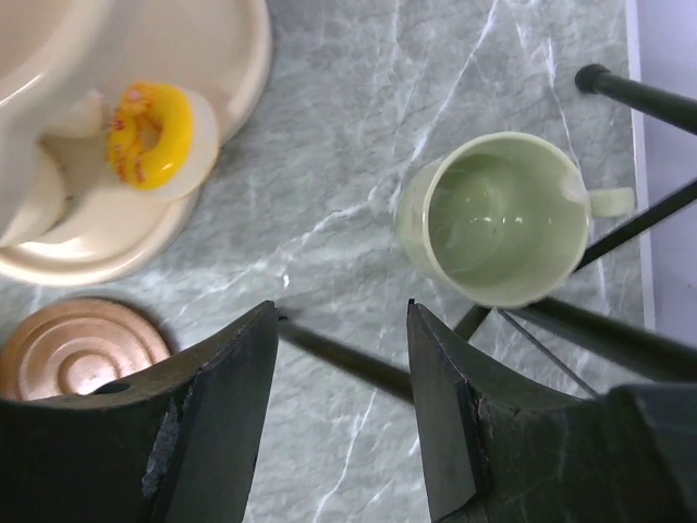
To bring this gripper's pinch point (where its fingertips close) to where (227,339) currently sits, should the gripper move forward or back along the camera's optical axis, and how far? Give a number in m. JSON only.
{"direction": "back", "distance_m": 0.044}

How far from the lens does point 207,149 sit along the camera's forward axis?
0.24 meters

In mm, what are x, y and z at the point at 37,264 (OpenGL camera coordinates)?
(-198, -3, -263)

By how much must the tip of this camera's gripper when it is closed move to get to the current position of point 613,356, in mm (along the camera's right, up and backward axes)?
(113, -23, -29)

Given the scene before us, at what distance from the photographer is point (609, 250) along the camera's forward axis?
221 mm

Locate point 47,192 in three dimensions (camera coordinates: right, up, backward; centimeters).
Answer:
(-17.8, 3.9, -24.4)

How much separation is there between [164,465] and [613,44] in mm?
364

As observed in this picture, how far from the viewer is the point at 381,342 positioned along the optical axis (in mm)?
302

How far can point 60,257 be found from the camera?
266mm

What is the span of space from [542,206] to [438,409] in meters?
0.19

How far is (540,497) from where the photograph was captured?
0.158 ft

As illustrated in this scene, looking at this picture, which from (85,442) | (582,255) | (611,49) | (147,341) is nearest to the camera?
(85,442)

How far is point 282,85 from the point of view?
0.28 meters

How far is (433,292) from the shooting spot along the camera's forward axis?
302 millimetres

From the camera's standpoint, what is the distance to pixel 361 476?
12.21 inches

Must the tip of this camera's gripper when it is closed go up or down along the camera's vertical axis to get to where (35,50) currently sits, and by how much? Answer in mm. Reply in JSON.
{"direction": "up", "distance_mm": 82}

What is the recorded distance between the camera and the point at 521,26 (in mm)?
291

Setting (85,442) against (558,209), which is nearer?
(85,442)

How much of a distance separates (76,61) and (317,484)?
0.29 meters

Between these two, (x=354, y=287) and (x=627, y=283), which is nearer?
(x=354, y=287)

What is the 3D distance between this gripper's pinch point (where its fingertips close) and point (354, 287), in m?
0.15

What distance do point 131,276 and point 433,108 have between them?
0.23 meters

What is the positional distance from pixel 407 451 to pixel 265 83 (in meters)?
0.27

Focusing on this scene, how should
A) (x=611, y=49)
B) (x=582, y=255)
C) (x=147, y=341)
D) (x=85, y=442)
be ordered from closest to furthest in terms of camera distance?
(x=85, y=442)
(x=582, y=255)
(x=147, y=341)
(x=611, y=49)

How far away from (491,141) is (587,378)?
21.5cm

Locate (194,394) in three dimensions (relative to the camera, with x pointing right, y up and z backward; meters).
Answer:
(-0.029, -0.024, -0.076)

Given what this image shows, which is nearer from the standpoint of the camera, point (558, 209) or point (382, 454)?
point (558, 209)
